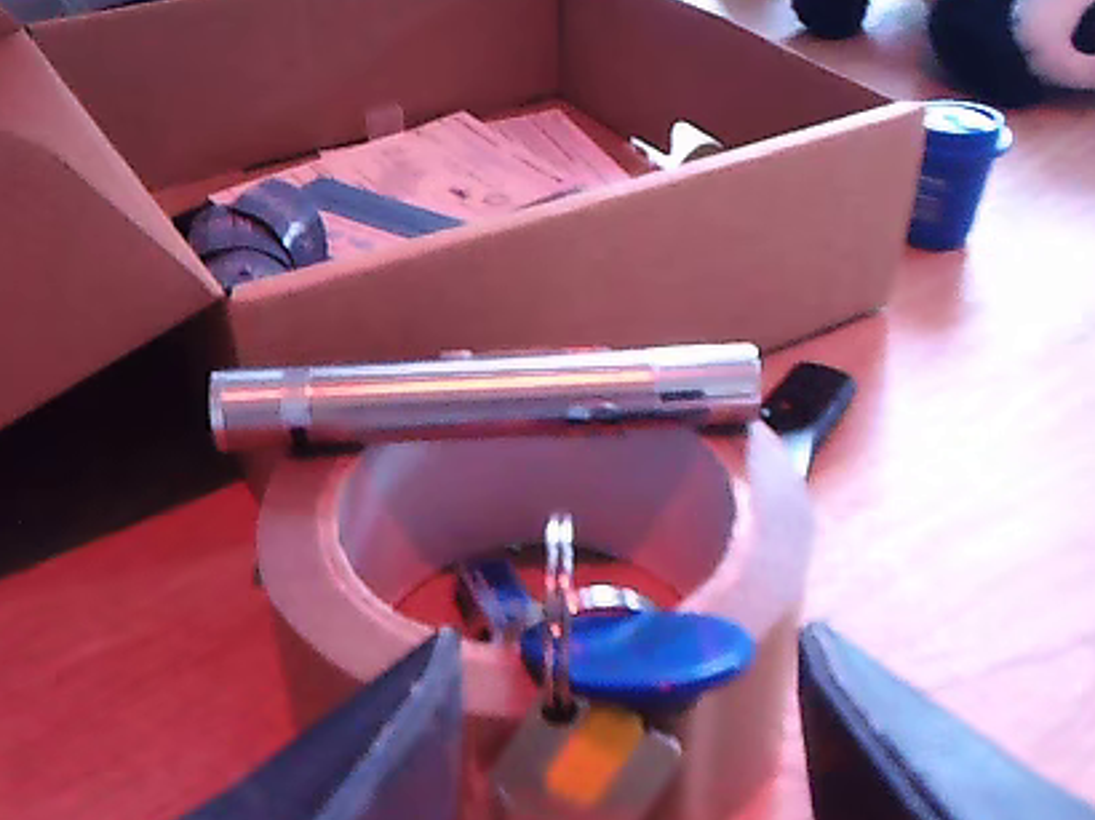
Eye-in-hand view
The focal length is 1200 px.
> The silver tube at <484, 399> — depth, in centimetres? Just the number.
23.7
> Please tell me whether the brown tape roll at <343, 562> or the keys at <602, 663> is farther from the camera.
brown tape roll
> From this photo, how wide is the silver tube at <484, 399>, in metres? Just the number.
0.015
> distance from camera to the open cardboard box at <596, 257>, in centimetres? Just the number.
30.2
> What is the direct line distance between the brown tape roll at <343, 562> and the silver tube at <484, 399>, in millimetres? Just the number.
43
